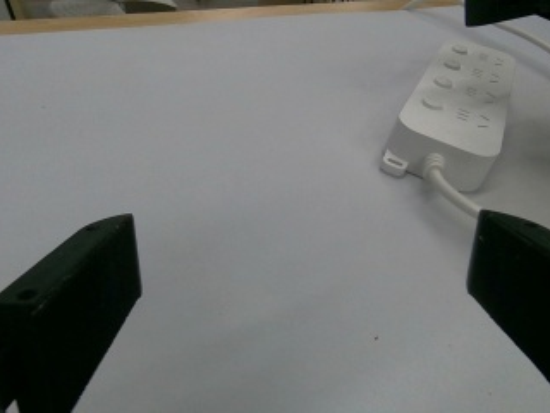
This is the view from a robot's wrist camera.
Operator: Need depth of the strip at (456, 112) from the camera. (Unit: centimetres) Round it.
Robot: 26 centimetres.
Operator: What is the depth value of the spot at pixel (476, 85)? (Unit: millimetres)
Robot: 298 millimetres.
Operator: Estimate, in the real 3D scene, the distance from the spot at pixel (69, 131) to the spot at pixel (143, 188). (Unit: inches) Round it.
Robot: 3 inches.
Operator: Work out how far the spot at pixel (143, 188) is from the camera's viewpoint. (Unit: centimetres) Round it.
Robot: 22 centimetres.
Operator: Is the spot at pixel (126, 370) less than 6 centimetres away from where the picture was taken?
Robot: No.
